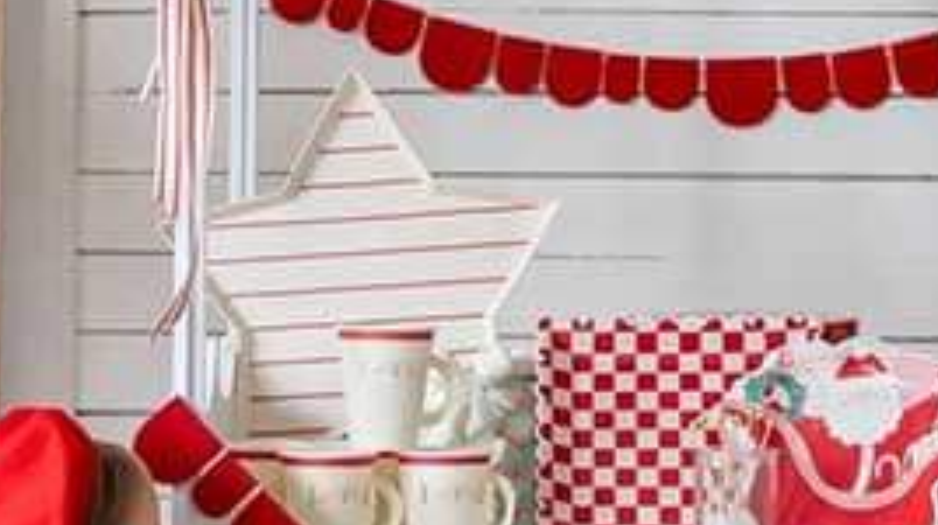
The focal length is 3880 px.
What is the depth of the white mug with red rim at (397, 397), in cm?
356.6
